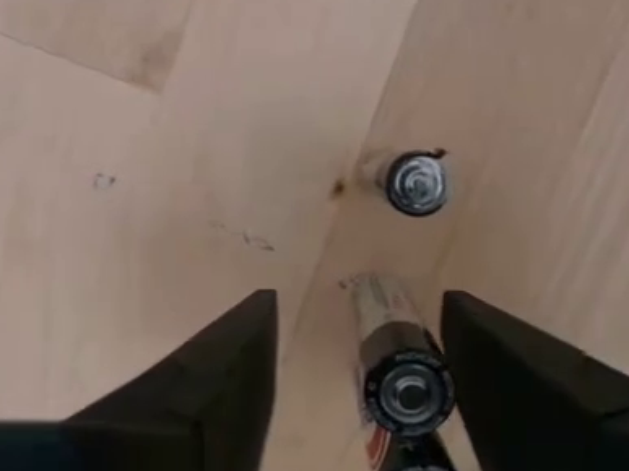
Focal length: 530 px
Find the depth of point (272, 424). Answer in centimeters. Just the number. 12.7
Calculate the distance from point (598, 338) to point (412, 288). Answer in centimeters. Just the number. 4.7
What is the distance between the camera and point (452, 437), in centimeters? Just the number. 12.8
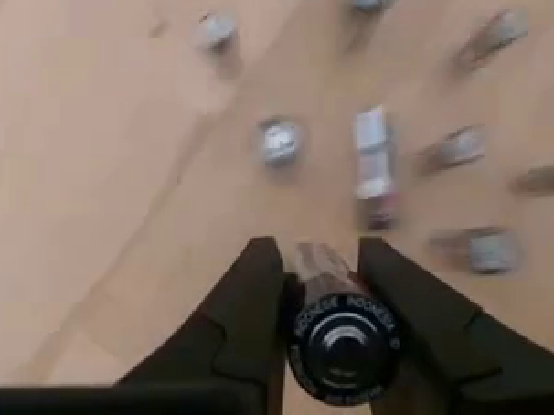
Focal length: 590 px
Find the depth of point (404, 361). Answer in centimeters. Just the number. 7.5
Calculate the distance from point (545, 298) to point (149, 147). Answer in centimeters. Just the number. 15.1
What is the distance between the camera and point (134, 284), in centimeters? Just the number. 21.0
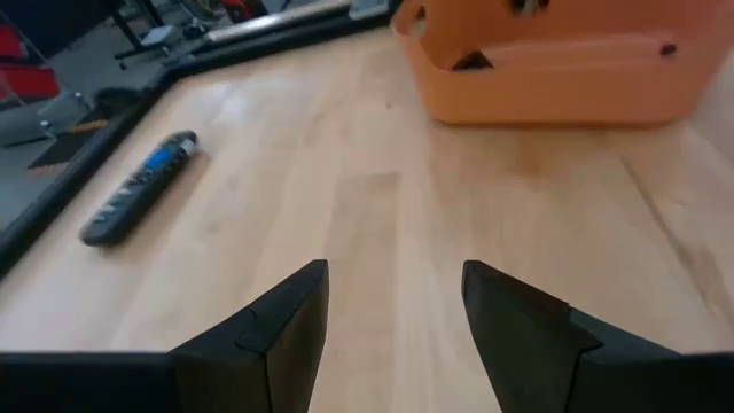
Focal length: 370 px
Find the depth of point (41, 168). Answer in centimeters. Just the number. 254.1
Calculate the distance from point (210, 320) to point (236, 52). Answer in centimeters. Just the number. 41.1
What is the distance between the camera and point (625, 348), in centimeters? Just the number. 5.8
